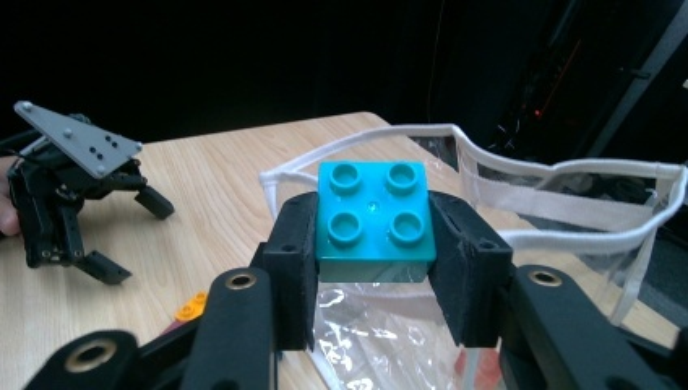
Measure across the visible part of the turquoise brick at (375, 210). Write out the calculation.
Real size ≈ 3.8 cm
Edge pixels: (375, 161), (375, 281)
Size in pixels = 281 − 161 = 120 px
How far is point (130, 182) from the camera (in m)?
0.37
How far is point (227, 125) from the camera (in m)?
1.43
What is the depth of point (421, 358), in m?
0.32
